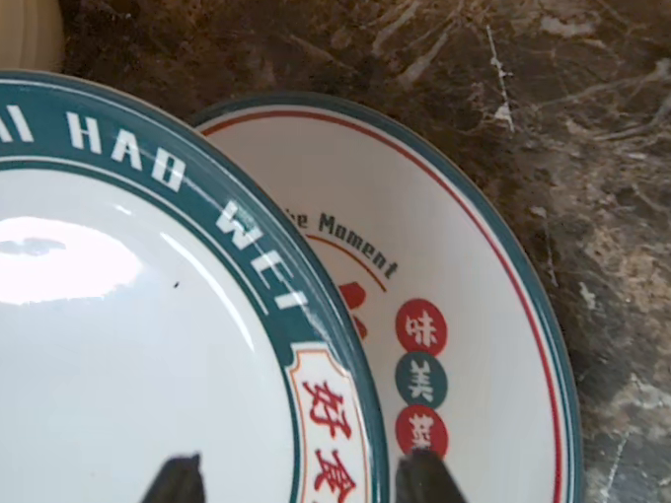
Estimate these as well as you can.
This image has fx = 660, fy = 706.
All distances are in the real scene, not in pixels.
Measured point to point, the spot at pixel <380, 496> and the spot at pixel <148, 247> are 8.6 centimeters apart.
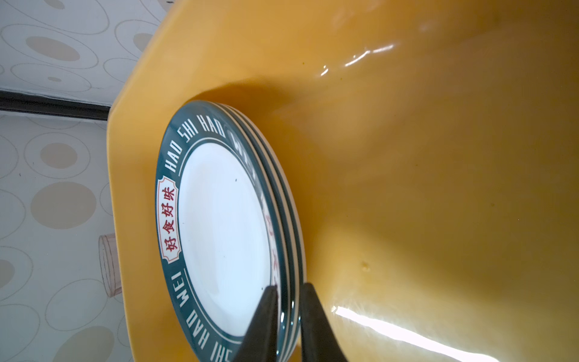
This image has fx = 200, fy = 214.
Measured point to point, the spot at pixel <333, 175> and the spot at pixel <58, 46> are 49.1 centimeters apart.
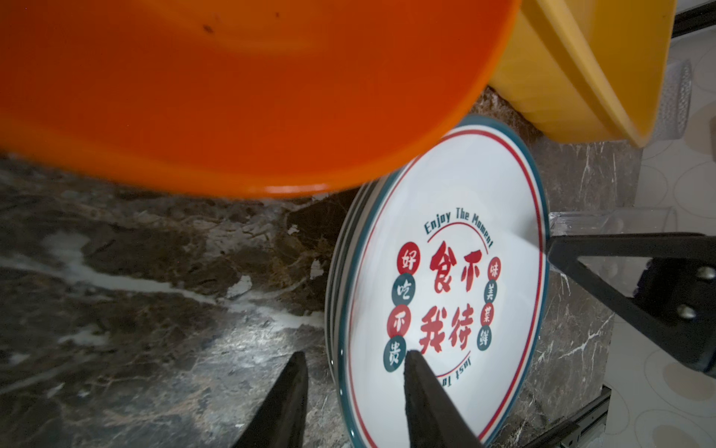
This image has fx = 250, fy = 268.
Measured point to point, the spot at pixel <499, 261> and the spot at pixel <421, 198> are 10.1 centimeters apart.
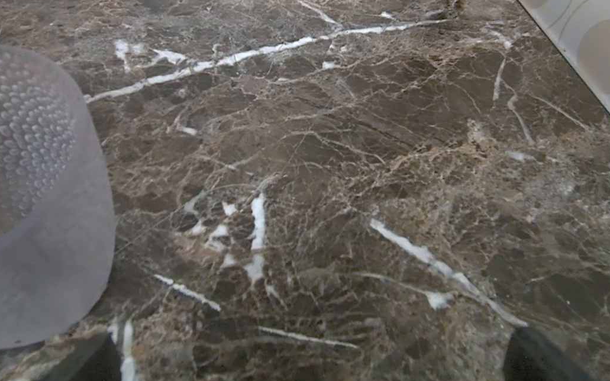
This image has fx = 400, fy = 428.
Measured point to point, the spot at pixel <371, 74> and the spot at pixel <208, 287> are 15.0 centimeters apart.
